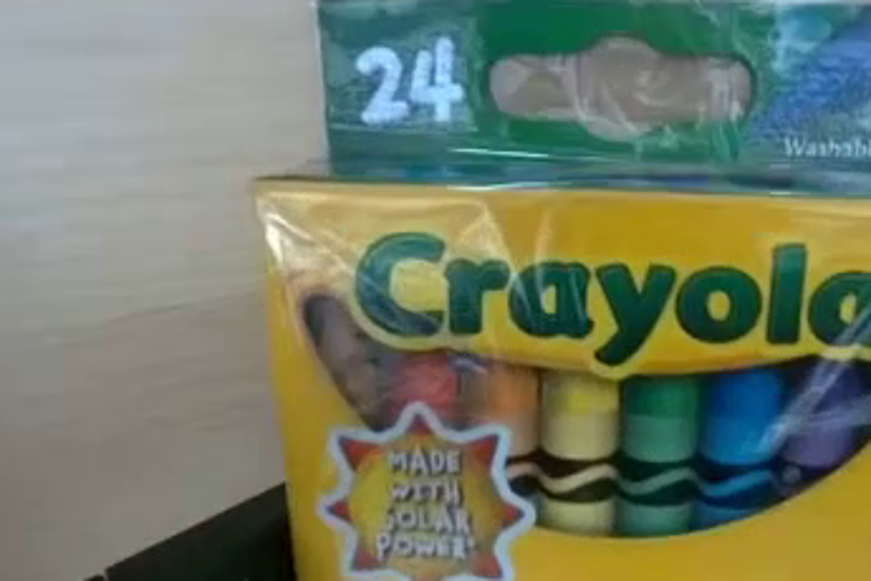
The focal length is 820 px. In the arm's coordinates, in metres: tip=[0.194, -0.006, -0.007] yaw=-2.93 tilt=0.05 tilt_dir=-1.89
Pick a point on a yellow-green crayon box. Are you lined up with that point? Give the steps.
Yellow-green crayon box: at (639, 569)
Where the gripper would land: (631, 514)
Gap right in the picture ≈ -0.002 m
Gap up in the picture ≈ 0.009 m, ignoring height (the point only appears below the landing spot because of the viewpoint)
Picture right, in the arm's axes = (cos(yaw), sin(yaw)) = (cos(-2.93), sin(-2.93)) = (-0.978, -0.210)
Picture up, in the arm's axes = (-sin(yaw), cos(yaw)) = (0.210, -0.978)
Move = gap right × picture right + gap up × picture up = -0.002 × (-0.978, -0.210) + 0.009 × (0.210, -0.978) = (0.004, -0.008) m
Target = tip + move = (0.194, -0.006) + (0.004, -0.008) = (0.198, -0.014) m
Length of the move = √(0.004² + (-0.008)²) = 0.009 m
Lined up (within 0.02 m)? 0.009 < 0.02, so yes
